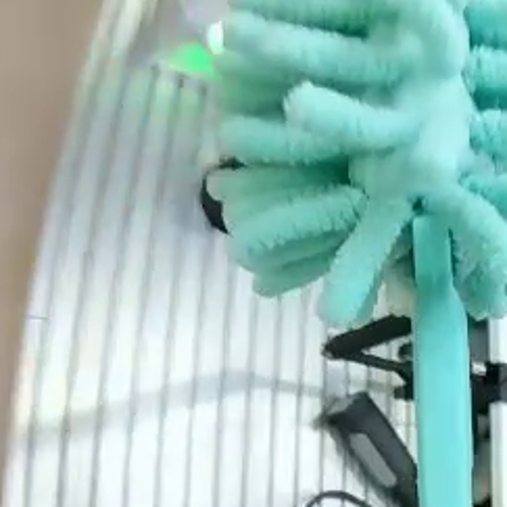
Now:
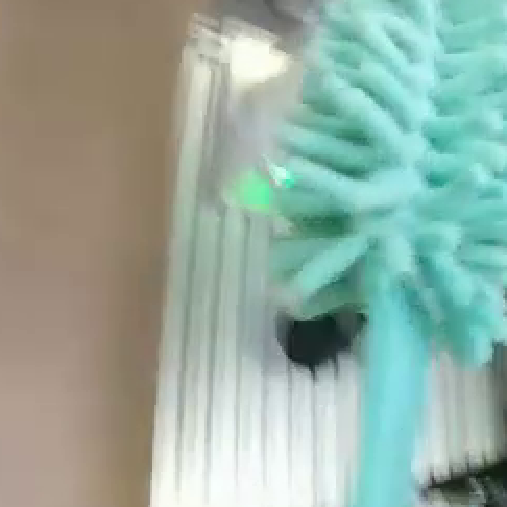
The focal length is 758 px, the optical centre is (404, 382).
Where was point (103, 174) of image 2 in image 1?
[11, 9]
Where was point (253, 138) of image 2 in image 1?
[191, 4]
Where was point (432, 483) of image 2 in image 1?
[338, 339]
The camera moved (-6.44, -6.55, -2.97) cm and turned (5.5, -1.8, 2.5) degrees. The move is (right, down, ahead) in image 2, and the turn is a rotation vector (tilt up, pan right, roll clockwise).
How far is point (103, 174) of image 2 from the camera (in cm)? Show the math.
Match in image 1: (11, 9)
Lens distortion: too large to triangulate
Depth ≈ 55.0 cm
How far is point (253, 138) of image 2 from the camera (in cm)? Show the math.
Match in image 1: (191, 4)
Lens distortion: too large to triangulate
Depth ≈ 80.0 cm
